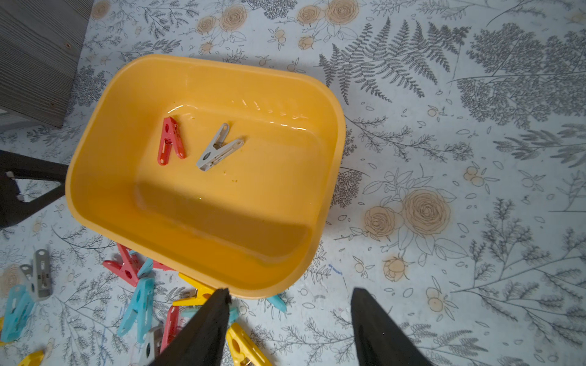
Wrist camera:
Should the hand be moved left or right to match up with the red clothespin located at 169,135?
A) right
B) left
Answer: B) left
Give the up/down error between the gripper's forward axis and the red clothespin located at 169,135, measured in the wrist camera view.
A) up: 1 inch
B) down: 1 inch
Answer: A) up: 1 inch
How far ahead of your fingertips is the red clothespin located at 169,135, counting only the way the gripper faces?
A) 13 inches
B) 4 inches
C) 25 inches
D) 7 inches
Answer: D) 7 inches
